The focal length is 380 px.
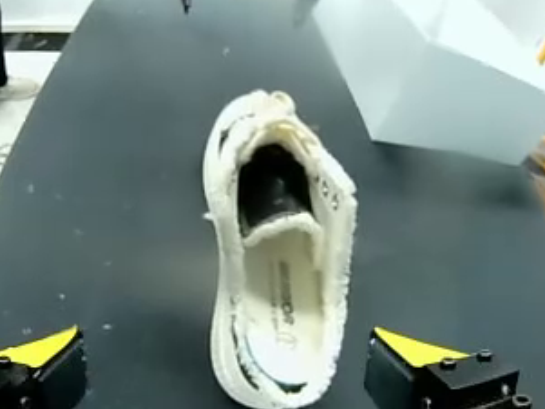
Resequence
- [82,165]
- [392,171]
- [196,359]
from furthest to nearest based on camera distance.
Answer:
[392,171]
[82,165]
[196,359]

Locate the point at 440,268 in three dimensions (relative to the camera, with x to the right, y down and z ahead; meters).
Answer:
(0.167, 0.062, 0.348)

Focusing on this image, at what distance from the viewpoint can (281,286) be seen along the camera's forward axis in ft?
0.856

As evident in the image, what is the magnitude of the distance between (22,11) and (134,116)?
1.634 meters

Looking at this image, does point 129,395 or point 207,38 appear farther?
point 207,38

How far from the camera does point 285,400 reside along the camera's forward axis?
0.197 meters

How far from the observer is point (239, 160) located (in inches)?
9.47

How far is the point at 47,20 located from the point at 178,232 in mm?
1725

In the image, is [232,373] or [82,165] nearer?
[232,373]

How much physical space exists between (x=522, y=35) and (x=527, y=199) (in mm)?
1720

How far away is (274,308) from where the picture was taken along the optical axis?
244 mm

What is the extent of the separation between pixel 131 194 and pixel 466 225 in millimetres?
353

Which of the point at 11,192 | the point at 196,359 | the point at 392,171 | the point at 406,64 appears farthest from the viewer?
the point at 392,171

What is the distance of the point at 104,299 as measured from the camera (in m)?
0.244

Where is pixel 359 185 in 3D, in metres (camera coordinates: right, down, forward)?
(0.088, -0.019, 0.381)

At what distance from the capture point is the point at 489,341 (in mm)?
314

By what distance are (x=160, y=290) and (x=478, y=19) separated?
2.235ft

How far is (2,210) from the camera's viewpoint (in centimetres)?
25.5

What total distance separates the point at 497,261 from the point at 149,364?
1.222 ft

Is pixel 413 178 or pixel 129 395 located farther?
pixel 413 178

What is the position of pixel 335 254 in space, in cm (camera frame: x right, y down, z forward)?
(3.8, 3.0, 22.6)

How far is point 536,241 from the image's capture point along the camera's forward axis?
426 millimetres

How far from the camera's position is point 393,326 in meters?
0.297
